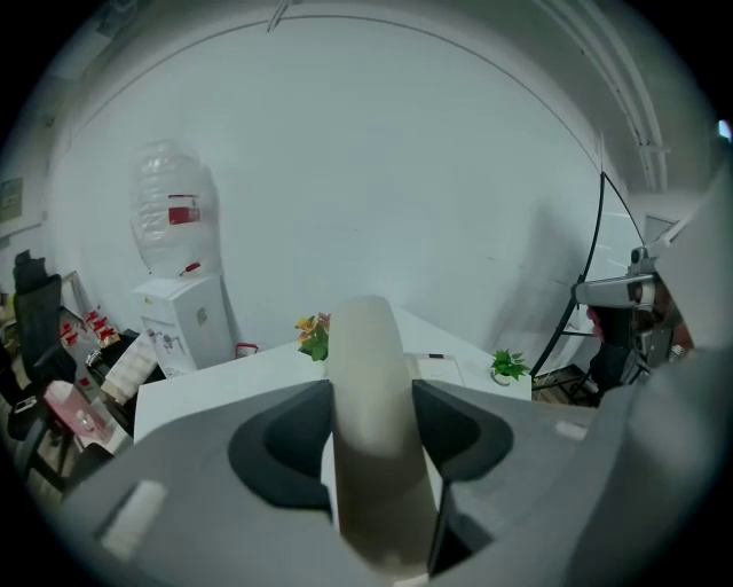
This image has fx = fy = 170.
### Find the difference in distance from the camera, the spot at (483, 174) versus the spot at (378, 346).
Roughly 45.8 centimeters.

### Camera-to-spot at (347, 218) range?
Roughly 60.1 centimeters.

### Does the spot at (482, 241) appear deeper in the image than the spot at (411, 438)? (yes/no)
Yes.

